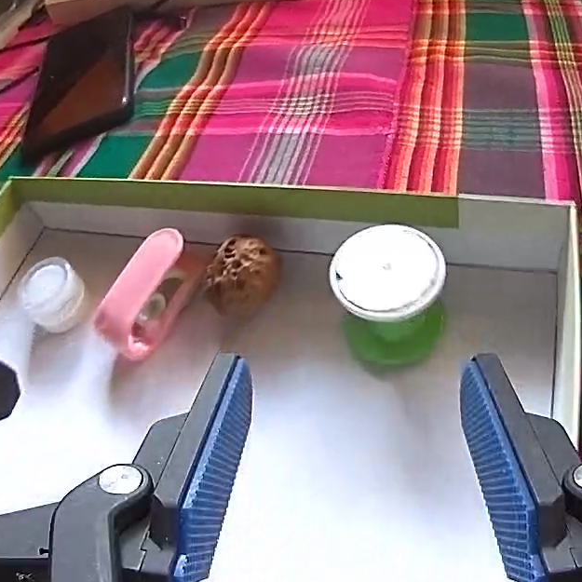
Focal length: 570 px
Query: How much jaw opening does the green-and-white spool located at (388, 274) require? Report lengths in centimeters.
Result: about 3.0 centimeters
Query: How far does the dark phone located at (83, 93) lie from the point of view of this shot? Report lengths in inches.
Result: about 12.7 inches
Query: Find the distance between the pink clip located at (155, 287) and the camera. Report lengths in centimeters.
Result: about 19.1 centimeters
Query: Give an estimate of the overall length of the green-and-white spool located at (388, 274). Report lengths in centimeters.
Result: about 4.5 centimeters
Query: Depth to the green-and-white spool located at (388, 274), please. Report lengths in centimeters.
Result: about 16.7 centimeters
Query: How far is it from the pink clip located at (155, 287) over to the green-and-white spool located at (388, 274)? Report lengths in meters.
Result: about 0.083 meters
